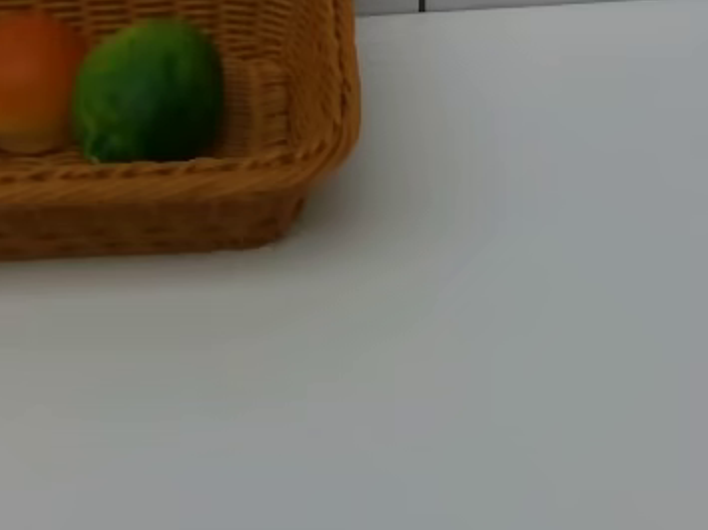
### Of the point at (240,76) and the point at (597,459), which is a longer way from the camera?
point at (240,76)

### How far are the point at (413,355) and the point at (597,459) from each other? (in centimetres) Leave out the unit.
8.7

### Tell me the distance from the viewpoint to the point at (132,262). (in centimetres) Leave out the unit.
54.8

